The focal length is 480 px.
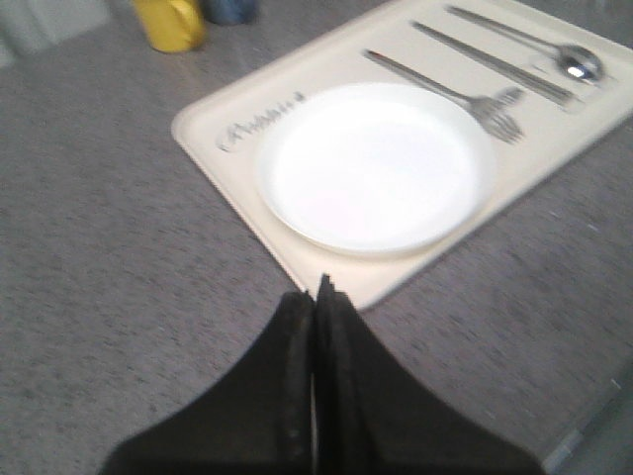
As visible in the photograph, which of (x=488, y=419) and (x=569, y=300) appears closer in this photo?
(x=488, y=419)

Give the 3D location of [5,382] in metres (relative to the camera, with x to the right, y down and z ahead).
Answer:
(-0.206, 0.110, 0.322)

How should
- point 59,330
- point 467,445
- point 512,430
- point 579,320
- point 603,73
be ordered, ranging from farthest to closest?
1. point 603,73
2. point 59,330
3. point 579,320
4. point 512,430
5. point 467,445

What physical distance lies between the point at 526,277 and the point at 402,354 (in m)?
0.099

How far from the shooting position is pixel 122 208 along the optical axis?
16.27 inches

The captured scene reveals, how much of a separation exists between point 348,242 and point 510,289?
112mm

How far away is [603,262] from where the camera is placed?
319mm

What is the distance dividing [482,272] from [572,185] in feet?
0.349

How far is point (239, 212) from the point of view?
1.236ft

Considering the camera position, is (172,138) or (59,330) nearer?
(59,330)

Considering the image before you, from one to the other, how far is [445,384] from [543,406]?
0.171 ft

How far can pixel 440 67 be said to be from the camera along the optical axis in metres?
0.478

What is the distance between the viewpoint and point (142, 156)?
0.455m

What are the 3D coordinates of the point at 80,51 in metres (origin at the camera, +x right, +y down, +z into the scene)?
(-0.290, -0.200, 0.600)

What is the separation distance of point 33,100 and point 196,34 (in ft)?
0.638

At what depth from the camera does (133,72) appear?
554 millimetres

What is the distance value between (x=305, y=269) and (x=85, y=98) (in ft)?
1.143

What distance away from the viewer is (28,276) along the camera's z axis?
378mm

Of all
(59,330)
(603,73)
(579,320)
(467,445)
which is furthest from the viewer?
(603,73)

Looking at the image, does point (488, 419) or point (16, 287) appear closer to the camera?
point (488, 419)

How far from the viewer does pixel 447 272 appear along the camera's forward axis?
0.330 metres

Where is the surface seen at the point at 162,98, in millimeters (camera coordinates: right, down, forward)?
(-163, -123, 513)

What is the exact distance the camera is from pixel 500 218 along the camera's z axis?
0.353 metres
